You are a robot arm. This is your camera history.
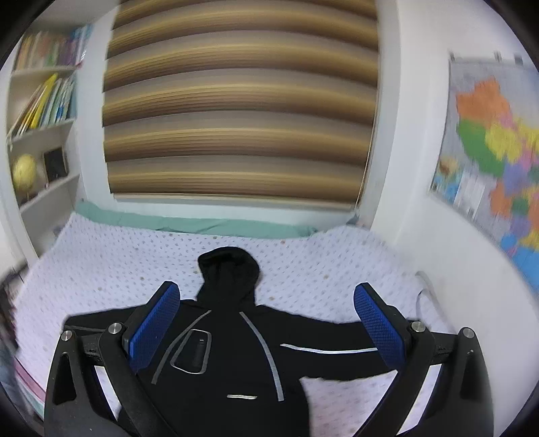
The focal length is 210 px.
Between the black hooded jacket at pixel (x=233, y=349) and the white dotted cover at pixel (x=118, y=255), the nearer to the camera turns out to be the black hooded jacket.
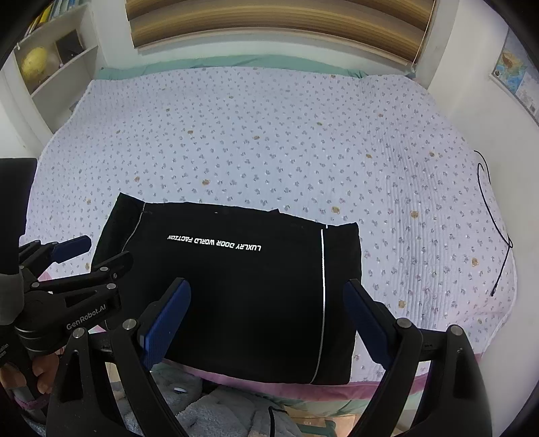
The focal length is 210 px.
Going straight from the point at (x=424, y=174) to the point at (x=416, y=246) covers 9.1 inches.
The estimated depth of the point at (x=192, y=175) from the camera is 21.3 inches.
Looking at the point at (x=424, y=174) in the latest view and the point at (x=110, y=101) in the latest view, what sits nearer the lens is the point at (x=424, y=174) in the latest view.
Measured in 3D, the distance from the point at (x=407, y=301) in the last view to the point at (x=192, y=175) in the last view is 24.6 inches.
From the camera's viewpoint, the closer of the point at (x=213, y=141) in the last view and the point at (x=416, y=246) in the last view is the point at (x=416, y=246) in the last view.
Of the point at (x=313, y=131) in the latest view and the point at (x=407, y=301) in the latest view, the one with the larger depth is the point at (x=313, y=131) in the latest view.
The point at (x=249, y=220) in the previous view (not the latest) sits 44.2 inches from the camera.
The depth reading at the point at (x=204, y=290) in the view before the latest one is 31.2 inches.
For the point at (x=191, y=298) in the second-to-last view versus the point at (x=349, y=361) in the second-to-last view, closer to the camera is the point at (x=349, y=361) in the second-to-last view.
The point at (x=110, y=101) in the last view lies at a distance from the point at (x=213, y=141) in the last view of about 30.0 inches.
